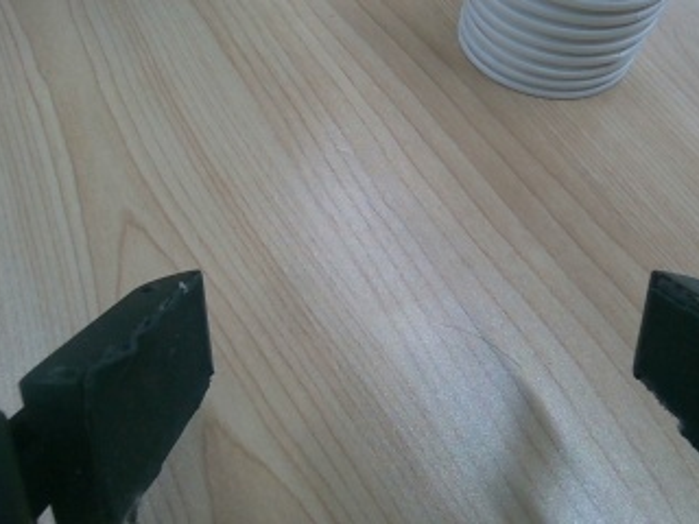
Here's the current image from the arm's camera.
How far from the point at (529, 422) is the point at (169, 433)? Report lengths in cm.
8.9
How far from the point at (656, 431) is the point at (306, 42)? Report lengths in cm.
18.3
How far from the point at (457, 372) is the point at (582, 81)? Report lengths in cm.
12.1
How far into the scene is the point at (529, 422), counting from the camera? Report lengths in cm.
12.1
what is distance of the point at (656, 431) to the camera
Report lengths in cm.
11.9
depth of the point at (88, 341)
Report lengths in cm.
6.7
Which has the larger distance to the camera, the point at (582, 81) or the point at (457, 372)?
point at (582, 81)
